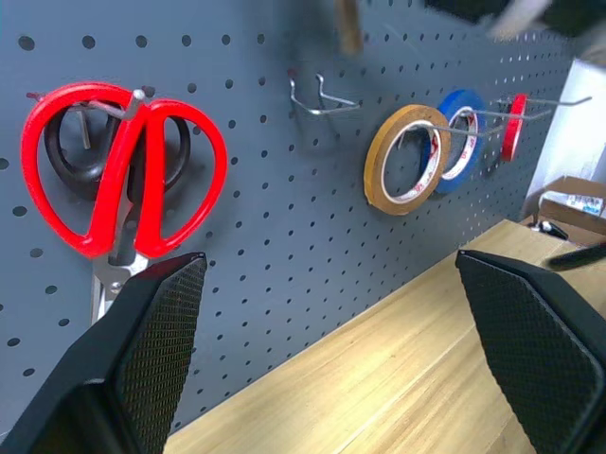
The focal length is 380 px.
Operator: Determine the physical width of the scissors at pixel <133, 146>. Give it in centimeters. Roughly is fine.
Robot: 9
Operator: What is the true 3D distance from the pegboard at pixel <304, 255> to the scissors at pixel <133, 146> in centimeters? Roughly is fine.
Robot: 19
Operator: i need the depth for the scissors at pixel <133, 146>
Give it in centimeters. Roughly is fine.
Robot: 16
